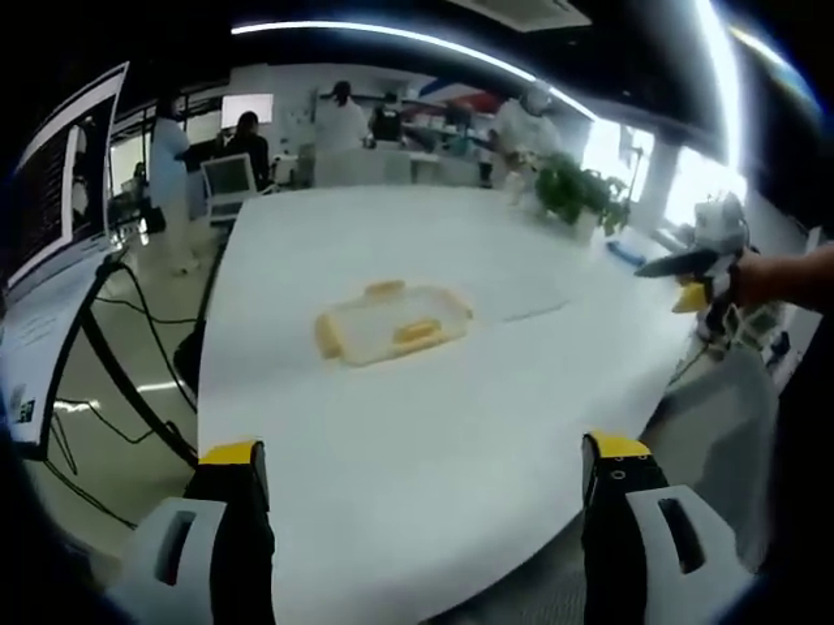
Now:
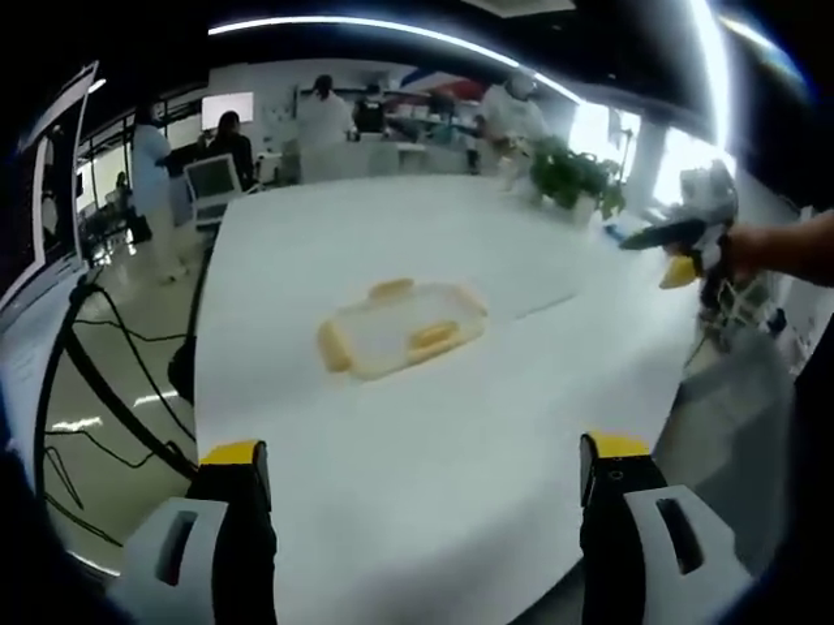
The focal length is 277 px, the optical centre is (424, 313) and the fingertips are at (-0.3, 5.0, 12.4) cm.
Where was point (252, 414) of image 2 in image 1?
[250, 393]
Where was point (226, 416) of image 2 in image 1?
[227, 392]
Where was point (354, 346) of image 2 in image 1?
[345, 336]
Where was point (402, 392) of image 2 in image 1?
[384, 379]
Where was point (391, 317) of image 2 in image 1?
[382, 313]
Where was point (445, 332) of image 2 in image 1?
[427, 329]
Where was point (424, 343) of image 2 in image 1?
[408, 337]
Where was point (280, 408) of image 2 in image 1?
[276, 388]
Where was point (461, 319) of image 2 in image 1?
[445, 319]
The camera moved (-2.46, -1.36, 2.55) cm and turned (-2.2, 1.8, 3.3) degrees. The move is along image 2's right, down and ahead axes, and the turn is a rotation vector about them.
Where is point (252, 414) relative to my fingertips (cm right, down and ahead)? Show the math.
Match in image 1: (250, 393)
Lens distortion: too large to triangulate
Estimated depth: about 21.0 cm
Right of the camera: about -16.1 cm
Down from the camera: about 9.5 cm
From the fingertips = (right, down, depth) - fingertips = (-16.1, 9.5, 21.0) - (-0.3, 5.0, 12.4) = (-15.8, 4.5, 8.6) cm
Is that point where the fingertips would close? no
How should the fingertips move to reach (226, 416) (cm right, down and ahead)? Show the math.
Match in image 1: (227, 392)
Lens distortion: too large to triangulate
Estimated depth: about 20.1 cm
Right of the camera: about -19.0 cm
Down from the camera: about 9.8 cm
From the fingertips = (right, down, depth) - fingertips = (-19.0, 9.8, 20.1) - (-0.3, 5.0, 12.4) = (-18.7, 4.8, 7.7) cm
Is that point where the fingertips would close? no
